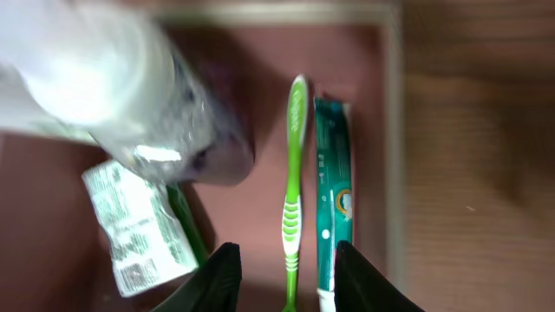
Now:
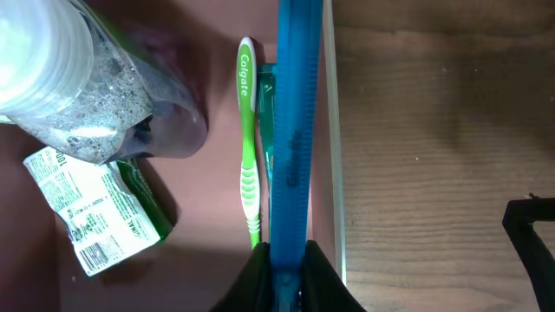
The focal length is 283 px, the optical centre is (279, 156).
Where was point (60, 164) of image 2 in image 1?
[114, 181]
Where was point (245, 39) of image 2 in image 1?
[300, 75]
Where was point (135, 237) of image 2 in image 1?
[174, 262]
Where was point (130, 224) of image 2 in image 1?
[170, 248]
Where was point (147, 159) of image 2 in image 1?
[193, 186]
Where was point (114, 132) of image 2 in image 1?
[178, 154]
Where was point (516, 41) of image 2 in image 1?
out of view
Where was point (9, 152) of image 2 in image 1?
[72, 167]
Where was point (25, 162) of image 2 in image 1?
[83, 176]
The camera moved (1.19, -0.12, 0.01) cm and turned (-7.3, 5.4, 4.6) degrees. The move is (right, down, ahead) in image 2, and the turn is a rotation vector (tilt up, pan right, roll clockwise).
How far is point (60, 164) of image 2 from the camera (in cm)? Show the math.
In image 1: (114, 181)
Lens distortion: small
Without the rotation = (114, 181) rotated by (7.3, -5.4, -4.6) degrees = (79, 160)
Parallax in x = 79 - 60 = 19 px
Pixels from centre = 79 - 279 = -200 px
Depth = (focal length × move right - pixels from centre × move ahead) / parallax = (283 × 1.19 - (-200) × 0.01) / 19 = (336.77 - (-2)) / 19 = 338.77 / 19 = 17.8 cm
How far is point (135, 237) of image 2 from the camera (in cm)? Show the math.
In image 1: (174, 262)
Lens distortion: small
Without the rotation = (174, 262) rotated by (7.3, -5.4, -4.6) degrees = (155, 235)
Parallax in x = 155 - 135 = 20 px
Pixels from centre = 155 - 279 = -124 px
Depth = (focal length × move right - pixels from centre × move ahead) / parallax = (283 × 1.19 - (-124) × 0.01) / 20 = (336.77 - (-1.24)) / 20 = 338.01 / 20 = 16.9 cm
